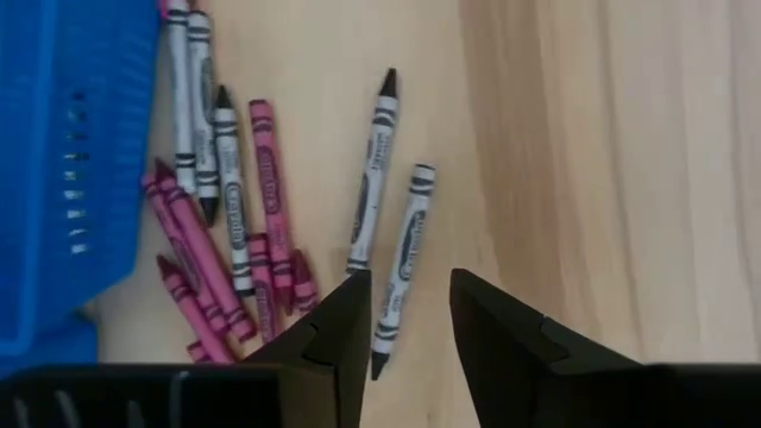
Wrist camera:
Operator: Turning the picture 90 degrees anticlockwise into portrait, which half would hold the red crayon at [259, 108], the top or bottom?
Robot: bottom
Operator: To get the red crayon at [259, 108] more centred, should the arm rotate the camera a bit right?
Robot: no
